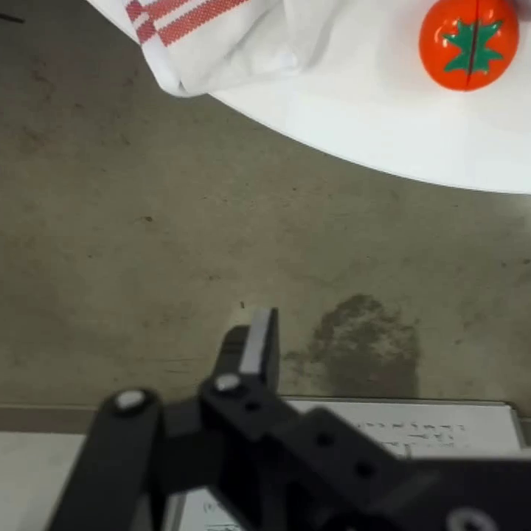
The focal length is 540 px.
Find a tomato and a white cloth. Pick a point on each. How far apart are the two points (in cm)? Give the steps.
Tomato: pixel (471, 26), depth ≈ 31.4 cm
White cloth: pixel (219, 43), depth ≈ 32.9 cm
Gap across the image ≈ 14.9 cm
Depth gap = 32.9 - 31.4 = 1.5 cm
Total distance = √(gap across the image² + depth gap²) = √(14.9² + 1.5²) = 15.0 cm
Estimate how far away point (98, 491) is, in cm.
8.5
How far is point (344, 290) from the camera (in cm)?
143.1
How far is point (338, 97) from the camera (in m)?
0.383
